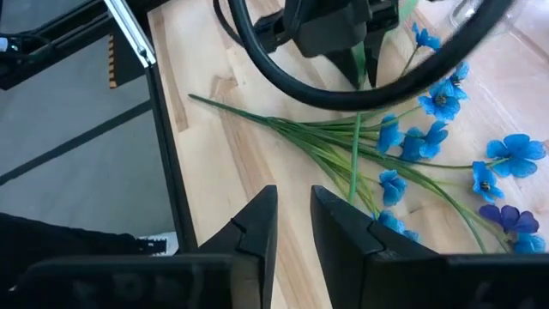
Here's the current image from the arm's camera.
To be level with the purple bloom at (517, 221), the gripper must still advance 84 millimeters.
To point right at the purple bloom at (517, 221), I need to shift 177 millimeters to the right and 68 millimeters down.
